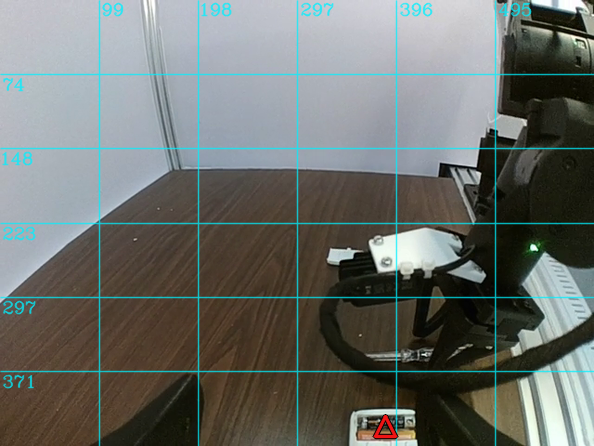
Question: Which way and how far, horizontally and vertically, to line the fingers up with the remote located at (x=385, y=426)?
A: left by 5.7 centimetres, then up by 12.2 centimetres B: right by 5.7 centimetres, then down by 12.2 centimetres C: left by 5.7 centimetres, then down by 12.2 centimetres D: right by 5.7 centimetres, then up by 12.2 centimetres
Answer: B

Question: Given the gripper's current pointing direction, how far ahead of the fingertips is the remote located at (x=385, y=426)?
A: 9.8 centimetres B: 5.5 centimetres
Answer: B

